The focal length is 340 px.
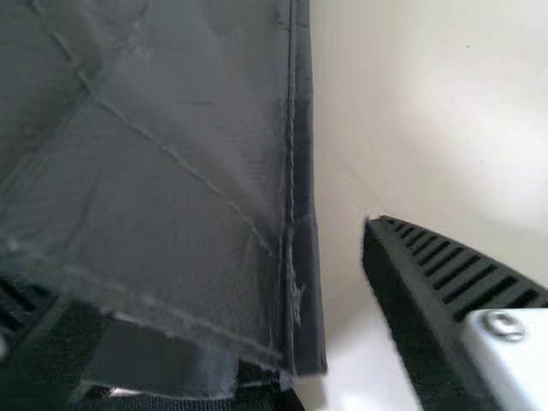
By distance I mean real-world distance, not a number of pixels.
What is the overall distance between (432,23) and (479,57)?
0.116 ft

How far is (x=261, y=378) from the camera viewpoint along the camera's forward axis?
5.33 inches

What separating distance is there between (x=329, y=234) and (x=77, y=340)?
0.113 meters

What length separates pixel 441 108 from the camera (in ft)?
0.521

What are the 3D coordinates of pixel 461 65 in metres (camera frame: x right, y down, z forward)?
(0.091, -0.068, 0.161)

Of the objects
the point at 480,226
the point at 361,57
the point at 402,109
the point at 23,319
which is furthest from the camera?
the point at 361,57

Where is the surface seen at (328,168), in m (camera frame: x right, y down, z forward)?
(0.028, -0.019, 0.176)

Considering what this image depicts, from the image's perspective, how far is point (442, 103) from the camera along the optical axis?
0.159 metres

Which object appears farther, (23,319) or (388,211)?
(388,211)

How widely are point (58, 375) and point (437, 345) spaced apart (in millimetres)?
78

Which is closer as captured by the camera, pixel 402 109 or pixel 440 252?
pixel 440 252

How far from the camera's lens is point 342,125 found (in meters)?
0.182

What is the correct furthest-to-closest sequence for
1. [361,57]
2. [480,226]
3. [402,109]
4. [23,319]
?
[361,57]
[402,109]
[480,226]
[23,319]

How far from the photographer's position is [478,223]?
0.440 ft

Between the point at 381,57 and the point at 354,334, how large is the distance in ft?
0.478

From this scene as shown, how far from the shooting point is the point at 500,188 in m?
0.135

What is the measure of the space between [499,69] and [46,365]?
196mm

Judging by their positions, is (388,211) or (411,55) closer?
(388,211)

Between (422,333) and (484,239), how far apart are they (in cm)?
8.0

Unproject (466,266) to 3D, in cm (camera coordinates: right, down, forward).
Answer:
(4.7, 1.5, 8.2)

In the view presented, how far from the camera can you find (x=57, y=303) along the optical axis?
0.074m

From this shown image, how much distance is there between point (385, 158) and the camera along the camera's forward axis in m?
0.163

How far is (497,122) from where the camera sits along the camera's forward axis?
0.145 metres
